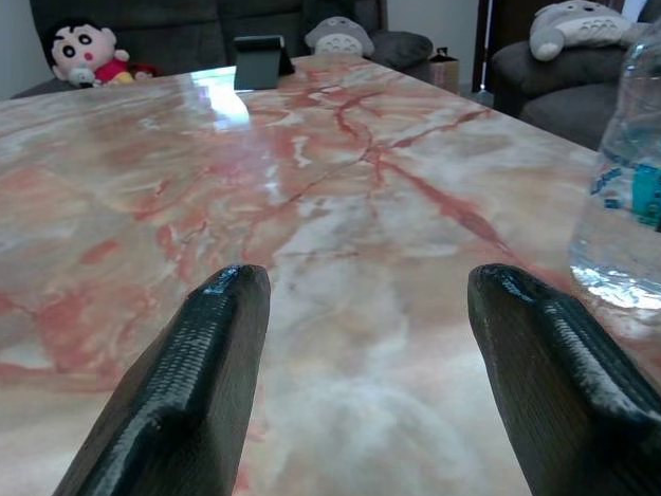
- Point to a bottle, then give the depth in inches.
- column 630, row 206, 6.4 inches
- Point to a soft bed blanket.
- I don't see any soft bed blanket in this image.
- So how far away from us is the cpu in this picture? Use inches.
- This photo doesn't show any cpu.
